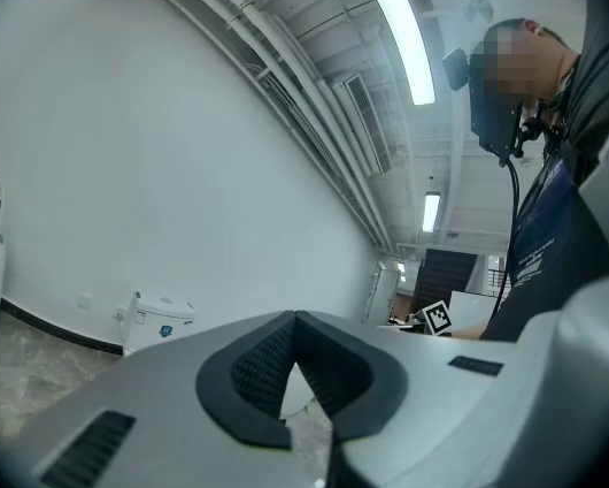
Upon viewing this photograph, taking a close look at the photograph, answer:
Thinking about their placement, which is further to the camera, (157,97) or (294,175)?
(294,175)

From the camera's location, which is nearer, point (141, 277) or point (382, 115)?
point (141, 277)

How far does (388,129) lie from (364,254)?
12.291ft

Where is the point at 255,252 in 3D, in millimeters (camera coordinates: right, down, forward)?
(-613, 115, 2132)

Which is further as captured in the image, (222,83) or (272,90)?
(272,90)

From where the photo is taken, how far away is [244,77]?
147.7 cm

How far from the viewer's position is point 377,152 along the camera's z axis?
226.5cm

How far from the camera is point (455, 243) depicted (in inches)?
164.42

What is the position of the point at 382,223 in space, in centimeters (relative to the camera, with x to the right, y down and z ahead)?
(197.3, -48.3, 418.7)

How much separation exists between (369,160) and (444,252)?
4.64m

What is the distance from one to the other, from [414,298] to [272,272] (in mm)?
6865

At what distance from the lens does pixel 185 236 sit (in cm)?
144.0

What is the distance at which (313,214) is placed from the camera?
9.656 feet

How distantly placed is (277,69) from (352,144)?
142.3 centimetres

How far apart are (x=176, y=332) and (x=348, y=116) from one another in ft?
9.74

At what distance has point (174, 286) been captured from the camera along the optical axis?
141.2cm

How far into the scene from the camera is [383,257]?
6.52 meters

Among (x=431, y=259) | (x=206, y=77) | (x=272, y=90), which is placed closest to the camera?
(x=206, y=77)

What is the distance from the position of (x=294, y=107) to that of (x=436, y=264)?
6.45 metres

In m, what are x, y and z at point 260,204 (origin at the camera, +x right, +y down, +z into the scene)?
(-0.551, -0.490, 2.067)

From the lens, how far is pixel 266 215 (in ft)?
7.11

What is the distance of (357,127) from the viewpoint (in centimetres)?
202.4

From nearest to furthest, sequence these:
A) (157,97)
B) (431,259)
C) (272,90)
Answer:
(157,97)
(272,90)
(431,259)
